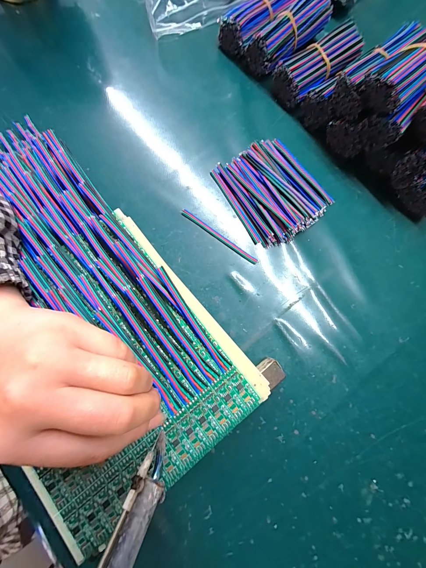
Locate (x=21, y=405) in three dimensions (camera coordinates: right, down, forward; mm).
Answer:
(-87, 55, 111)

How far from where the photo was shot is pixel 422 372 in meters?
0.241

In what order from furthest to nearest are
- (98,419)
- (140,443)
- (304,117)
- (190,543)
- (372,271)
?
(304,117)
(372,271)
(190,543)
(140,443)
(98,419)

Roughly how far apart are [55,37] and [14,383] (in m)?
0.412

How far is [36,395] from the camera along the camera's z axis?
11.4cm

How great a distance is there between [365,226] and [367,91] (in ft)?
0.405

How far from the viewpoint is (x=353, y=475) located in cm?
22.3

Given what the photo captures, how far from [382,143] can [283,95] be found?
0.125 metres

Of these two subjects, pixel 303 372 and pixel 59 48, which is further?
pixel 59 48

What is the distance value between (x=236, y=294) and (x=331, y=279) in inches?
3.95

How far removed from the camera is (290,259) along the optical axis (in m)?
0.259

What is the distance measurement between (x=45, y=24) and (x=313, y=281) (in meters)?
0.453

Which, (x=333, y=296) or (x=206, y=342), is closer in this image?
(x=206, y=342)

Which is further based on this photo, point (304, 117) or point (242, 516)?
point (304, 117)

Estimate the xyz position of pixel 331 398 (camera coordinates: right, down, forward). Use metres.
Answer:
(0.112, 0.109, 0.233)

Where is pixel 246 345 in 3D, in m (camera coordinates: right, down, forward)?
(0.033, 0.060, 0.241)

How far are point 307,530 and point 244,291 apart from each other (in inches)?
8.54

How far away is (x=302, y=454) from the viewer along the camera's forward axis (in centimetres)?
22.5

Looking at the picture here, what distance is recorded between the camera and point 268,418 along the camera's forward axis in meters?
0.230

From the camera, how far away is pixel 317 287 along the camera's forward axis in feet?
0.833

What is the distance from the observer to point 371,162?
276mm

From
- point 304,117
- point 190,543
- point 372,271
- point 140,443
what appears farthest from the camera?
point 304,117

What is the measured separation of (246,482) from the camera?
0.723ft
